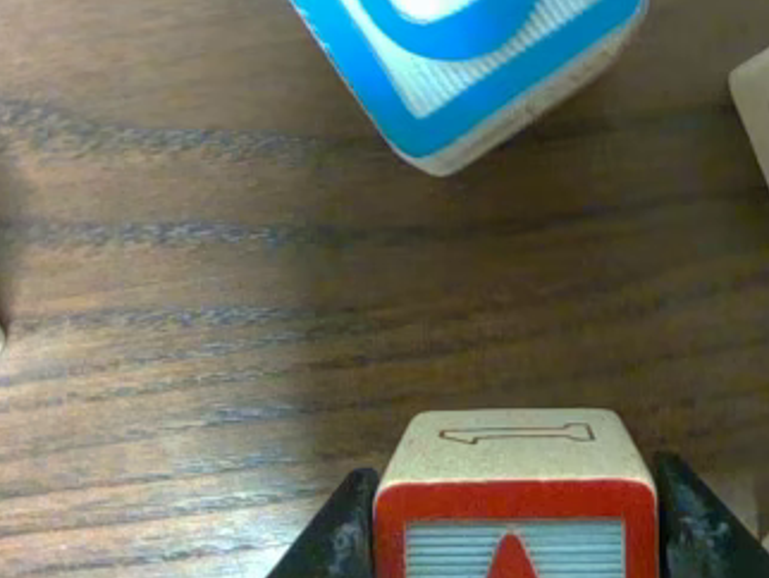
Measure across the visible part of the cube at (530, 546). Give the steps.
Physical size ≈ 2.9 cm
Edge pixels: (376, 546), (657, 546)
Size in the image = 657 − 376 = 281 px
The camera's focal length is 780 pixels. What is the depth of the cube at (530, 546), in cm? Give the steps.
Depth = focal length × physical size / size in the image = 780 × 2.9 / 281 = 8.0 cm
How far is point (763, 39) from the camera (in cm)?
10.9
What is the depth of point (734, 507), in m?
0.110
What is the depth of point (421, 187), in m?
0.110
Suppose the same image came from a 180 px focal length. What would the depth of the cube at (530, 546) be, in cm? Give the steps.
Depth = focal length × physical size / size in the image = 180 × 2.9 / 281 = 1.9 cm
